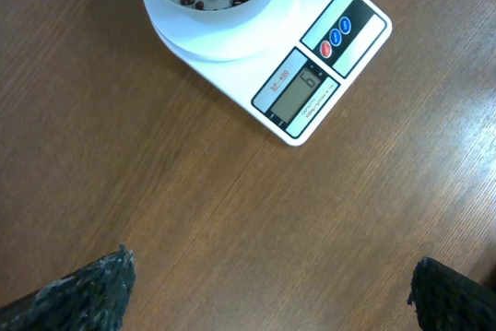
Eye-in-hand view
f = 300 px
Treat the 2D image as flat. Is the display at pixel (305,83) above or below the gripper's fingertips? above
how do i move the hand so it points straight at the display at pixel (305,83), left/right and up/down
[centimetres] right: 2.6; up: 1.8
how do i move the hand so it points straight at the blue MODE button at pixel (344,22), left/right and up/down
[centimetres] right: 6.3; up: 7.0
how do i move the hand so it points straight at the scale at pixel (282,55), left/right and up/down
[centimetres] right: 0.5; up: 4.2
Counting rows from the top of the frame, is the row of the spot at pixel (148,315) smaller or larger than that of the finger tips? larger
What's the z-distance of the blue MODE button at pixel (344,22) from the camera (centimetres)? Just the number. 27.9
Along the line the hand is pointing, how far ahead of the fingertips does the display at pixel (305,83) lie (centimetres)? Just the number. 21.4
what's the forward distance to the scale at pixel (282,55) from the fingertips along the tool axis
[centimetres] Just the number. 22.2
